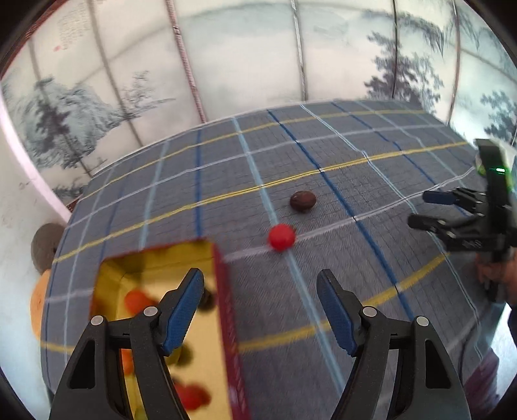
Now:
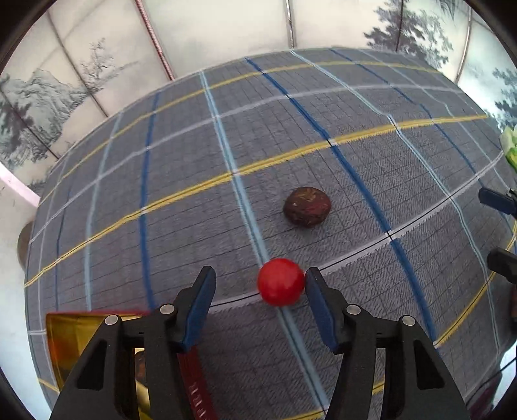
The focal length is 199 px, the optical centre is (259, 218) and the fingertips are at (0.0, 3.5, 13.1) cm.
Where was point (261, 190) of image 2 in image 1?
[277, 195]
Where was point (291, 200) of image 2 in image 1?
[294, 196]
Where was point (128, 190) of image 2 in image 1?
[184, 192]
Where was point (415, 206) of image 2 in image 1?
[374, 204]
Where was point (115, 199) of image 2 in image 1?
[172, 197]
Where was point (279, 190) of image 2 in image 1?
[288, 194]
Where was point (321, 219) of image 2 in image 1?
[311, 209]
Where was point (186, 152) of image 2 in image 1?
[228, 172]
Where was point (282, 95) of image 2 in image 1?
[292, 141]
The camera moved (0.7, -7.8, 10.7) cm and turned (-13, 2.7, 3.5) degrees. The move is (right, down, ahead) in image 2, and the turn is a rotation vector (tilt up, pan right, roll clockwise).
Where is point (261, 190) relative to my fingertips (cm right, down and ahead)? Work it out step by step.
In image 1: (277, 195)
Lens distortion: small
Without the rotation = (277, 195) rotated by (13, -2.7, -3.5) degrees = (265, 146)
Parallax in y = 146 - 190 = -44 px
Pixels from centre = 146 - 218 = -72 px
Depth = (focal length · move down - pixels from centre · move ahead) / parallax = (199 · (-7.8) - (-72) · 10.7) / (-44) = (-1552.2 - (-770.4)) / (-44) = -781.8 / (-44) = 17.8 cm
Right of the camera = (x - centre x) · depth / focal length = (261 - 259) · 17.8 / 199 = 0.2 cm
Down from the camera = (y - centre y) · depth / focal length = (190 - 218) · 17.8 / 199 = -2.5 cm
Offset = (right, down, depth) - fingertips = (0.2, -2.5, 17.8) - (0.0, 3.5, 13.1) = (0.2, -6.0, 4.7) cm
Between the fingers? no
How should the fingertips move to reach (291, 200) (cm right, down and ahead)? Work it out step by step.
In image 1: (294, 196)
Lens distortion: small
Without the rotation = (294, 196) rotated by (13, -2.7, -3.5) degrees = (283, 147)
Parallax in y = 147 - 200 = -53 px
Pixels from centre = 147 - 218 = -71 px
Depth = (focal length · move down - pixels from centre · move ahead) / parallax = (199 · (-7.8) - (-71) · 10.7) / (-53) = (-1552.2 - (-759.7)) / (-53) = -792.5 / (-53) = 15.0 cm
Right of the camera = (x - centre x) · depth / focal length = (291 - 259) · 15.0 / 199 = 2.4 cm
Down from the camera = (y - centre y) · depth / focal length = (200 - 218) · 15.0 / 199 = -1.4 cm
Offset = (right, down, depth) - fingertips = (2.4, -1.4, 15.0) - (0.0, 3.5, 13.1) = (2.4, -4.9, 1.9) cm
Between the fingers? no
